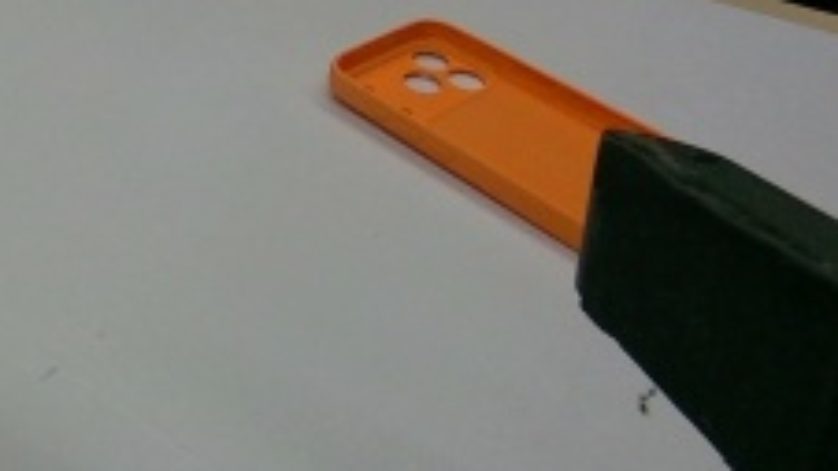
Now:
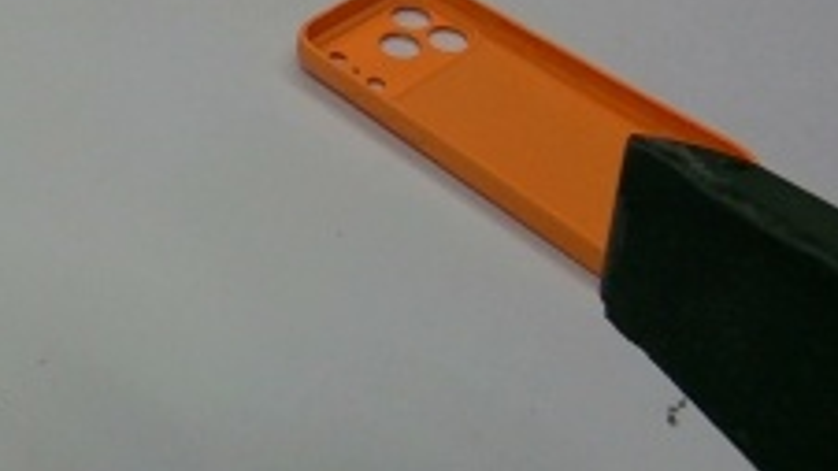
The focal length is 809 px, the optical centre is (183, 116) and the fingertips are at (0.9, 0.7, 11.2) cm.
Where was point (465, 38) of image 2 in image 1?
[481, 80]
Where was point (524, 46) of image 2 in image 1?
[538, 86]
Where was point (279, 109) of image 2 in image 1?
[310, 130]
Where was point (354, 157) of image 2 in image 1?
[386, 173]
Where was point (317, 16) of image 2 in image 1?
[349, 50]
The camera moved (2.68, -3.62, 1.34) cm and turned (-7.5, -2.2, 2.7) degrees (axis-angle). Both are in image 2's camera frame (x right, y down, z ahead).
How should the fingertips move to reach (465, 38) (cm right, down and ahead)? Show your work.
Same point in image 1: (481, 80)
Lens distortion: small
With the camera's turn undone = (481, 80) rotated by (7.5, 2.2, -2.7) degrees = (517, -44)
Shift in y = -44 − 38 = -82 px
Pixels from centre = -44 − 116 = -160 px
Depth = (focal length × move down − pixels from centre × move ahead) ÷ shift = (809 × (-3.62) − (-160) × 1.34) ÷ (-82) = (-2928.58 − (-214.4)) ÷ (-82) = -2714.18 ÷ (-82) = 33.1 cm
Right of the camera = (x − centre x) × depth ÷ focal length = (465 − 183) × 33.1 ÷ 809 = 11.5 cm
Down from the camera = (y − centre y) × depth ÷ focal length = (38 − 116) × 33.1 ÷ 809 = -3.2 cm
From the fingertips = (right, down, depth) − fingertips = (11.5, -3.2, 33.1) − (0.9, 0.7, 11.2) = (10.6, -3.9, 21.9) cm
If I closed now, would that point be between the fingertips? no
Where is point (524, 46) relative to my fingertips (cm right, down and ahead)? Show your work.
Same point in image 1: (538, 86)
Lens distortion: small
With the camera's turn undone = (538, 86) rotated by (7.5, 2.2, -2.7) degrees = (577, -41)
Shift in y = -41 − 46 = -87 px
Pixels from centre = -41 − 116 = -157 px
Depth = (focal length × move down − pixels from centre × move ahead) ÷ shift = (809 × (-3.62) − (-157) × 1.34) ÷ (-87) = (-2928.58 − (-210.38)) ÷ (-87) = -2718.2 ÷ (-87) = 31.2 cm
Right of the camera = (x − centre x) × depth ÷ focal length = (524 − 183) × 31.2 ÷ 809 = 13.2 cm
Down from the camera = (y − centre y) × depth ÷ focal length = (46 − 116) × 31.2 ÷ 809 = -2.7 cm
From the fingertips = (right, down, depth) − fingertips = (13.2, -2.7, 31.2) − (0.9, 0.7, 11.2) = (12.3, -3.4, 20.0) cm
If I closed now, would that point be between the fingertips? no
